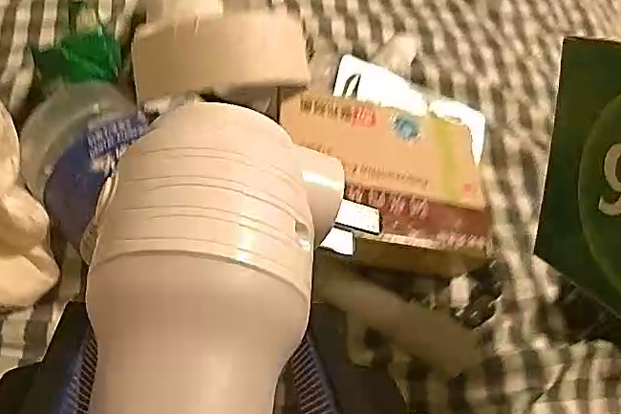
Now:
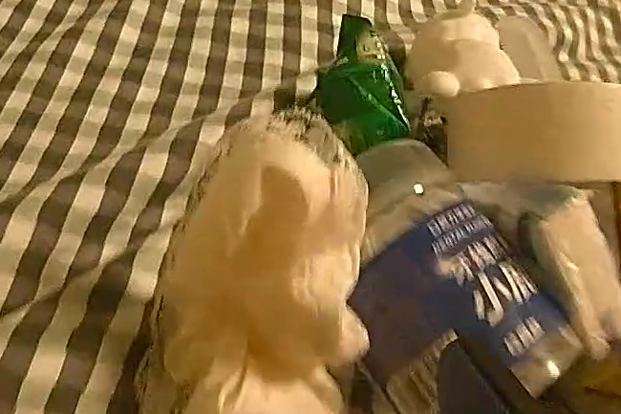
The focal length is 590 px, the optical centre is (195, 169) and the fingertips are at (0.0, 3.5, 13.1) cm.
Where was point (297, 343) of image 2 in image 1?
out of view
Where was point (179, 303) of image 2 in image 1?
out of view
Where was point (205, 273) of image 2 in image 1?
out of view
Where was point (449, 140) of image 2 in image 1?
[134, 76]
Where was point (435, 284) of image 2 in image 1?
[90, 178]
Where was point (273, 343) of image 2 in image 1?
out of view
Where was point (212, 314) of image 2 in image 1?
out of view
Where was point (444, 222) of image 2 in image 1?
[100, 134]
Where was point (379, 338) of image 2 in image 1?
[66, 222]
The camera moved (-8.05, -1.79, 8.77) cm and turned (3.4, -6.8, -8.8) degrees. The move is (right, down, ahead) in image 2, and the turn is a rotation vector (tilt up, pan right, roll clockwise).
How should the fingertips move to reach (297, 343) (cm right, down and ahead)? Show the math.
In image 1: out of view, so can't triangulate
Depth by eye ≈ 14.3 cm
Right of the camera ≈ 2.6 cm
Down from the camera ≈ 4.4 cm
From the fingertips = (right, down, depth) - fingertips = (2.6, 4.4, 14.3) - (0.0, 3.5, 13.1) = (2.6, 0.9, 1.2) cm
If I closed now, would that point be between the fingertips? maybe
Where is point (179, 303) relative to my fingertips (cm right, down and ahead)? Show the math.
In image 1: out of view, so can't triangulate
Depth by eye ≈ 15.9 cm
Right of the camera = (x - centre x) × depth / focal length = (179 - 195) × 15.9 / 590 = -0.4 cm
Down from the camera = (y - centre y) × depth / focal length = (303 - 169) × 15.9 / 590 = 3.6 cm
From the fingertips = (right, down, depth) - fingertips = (-0.4, 3.6, 15.9) - (0.0, 3.5, 13.1) = (-0.4, 0.1, 2.8) cm
If I closed now, would that point be between the fingertips? no
